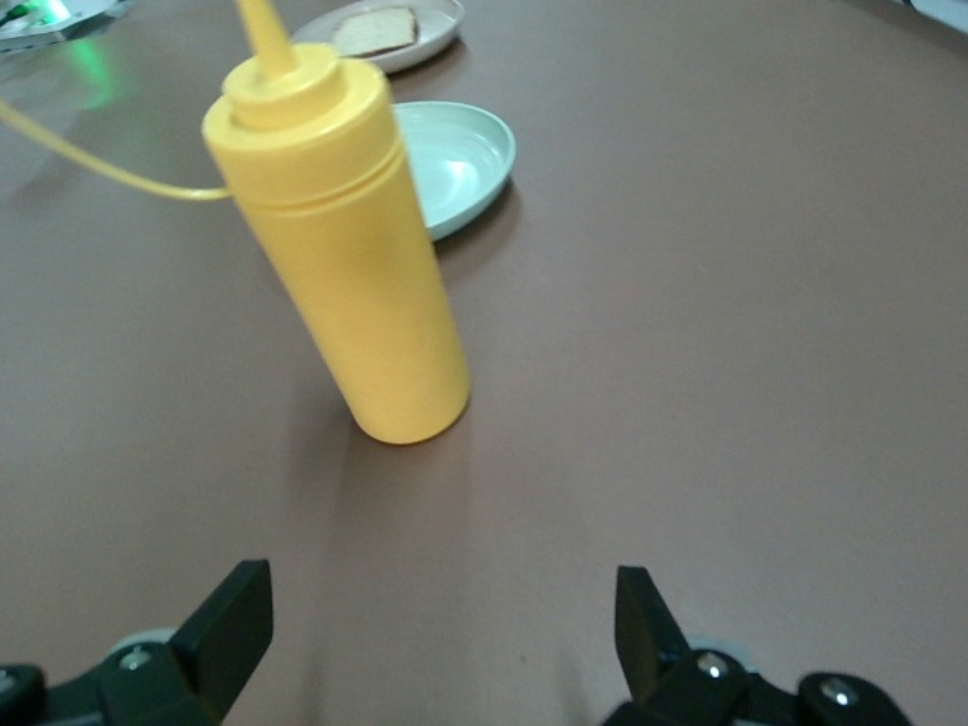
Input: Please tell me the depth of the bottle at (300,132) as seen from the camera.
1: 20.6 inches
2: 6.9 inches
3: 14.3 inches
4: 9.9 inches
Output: 2
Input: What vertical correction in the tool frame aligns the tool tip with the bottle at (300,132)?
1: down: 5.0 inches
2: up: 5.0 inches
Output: 2
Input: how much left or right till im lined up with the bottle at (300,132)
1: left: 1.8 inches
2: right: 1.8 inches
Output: 1
